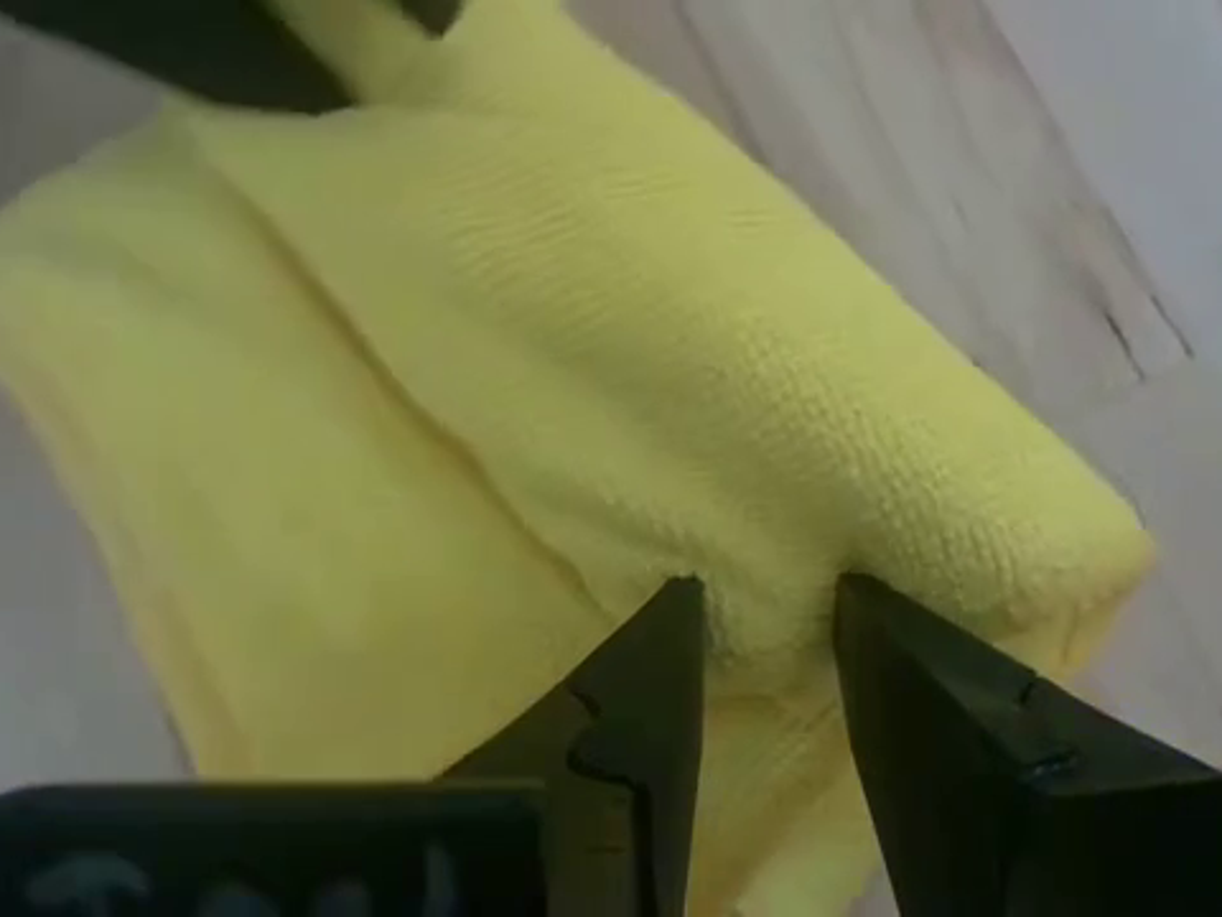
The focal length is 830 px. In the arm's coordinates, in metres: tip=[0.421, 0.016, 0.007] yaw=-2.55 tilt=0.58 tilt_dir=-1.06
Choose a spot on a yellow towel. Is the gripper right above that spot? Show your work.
Yellow towel: pixel (762, 625)
Spot straight below the gripper: (770, 604)
Gap right in the picture: about -0.001 m
Gap up in the picture: about -0.003 m
Picture right, in the arm's axes = (cos(yaw), sin(yaw)) = (cos(-2.55), sin(-2.55)) = (-0.830, -0.558)
Picture up, in the arm's axes = (-sin(yaw), cos(yaw)) = (0.558, -0.830)
Move = gap right * picture right + gap up * picture up = -0.001 * (-0.830, -0.558) + (-0.003) * (0.558, -0.830) = (-0.001, 0.003) m
Goal = tip + move = (0.421, 0.016) + (-0.001, 0.003) = (0.420, 0.019) m
Length of the move = sqrt((-0.001)^2 + 0.003^2) = 0.003 m
Lined up (within 0.02 m)? 0.003 < 0.02, so yes
